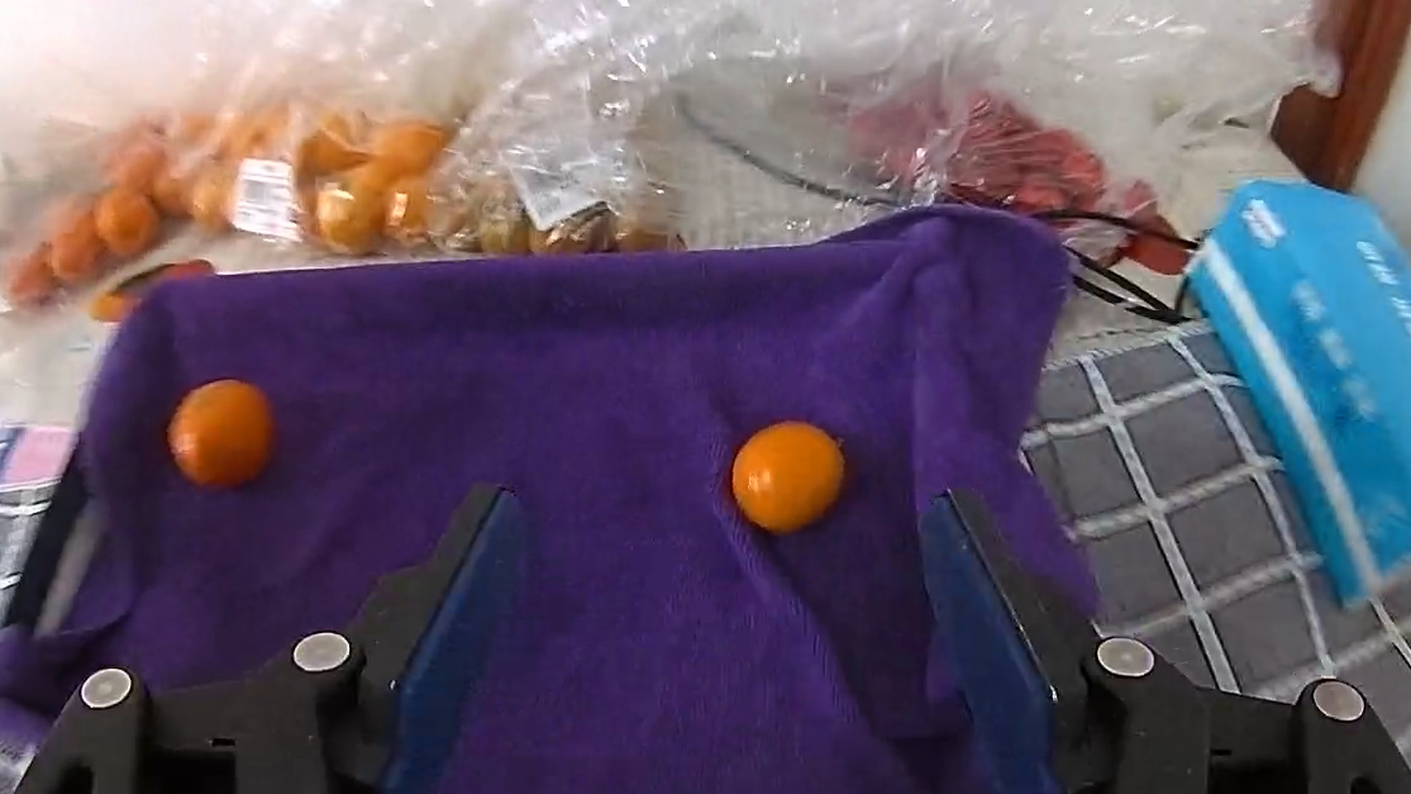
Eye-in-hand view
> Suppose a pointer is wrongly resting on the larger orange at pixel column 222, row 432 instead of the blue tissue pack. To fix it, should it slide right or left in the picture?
Right
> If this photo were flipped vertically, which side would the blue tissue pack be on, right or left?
Right
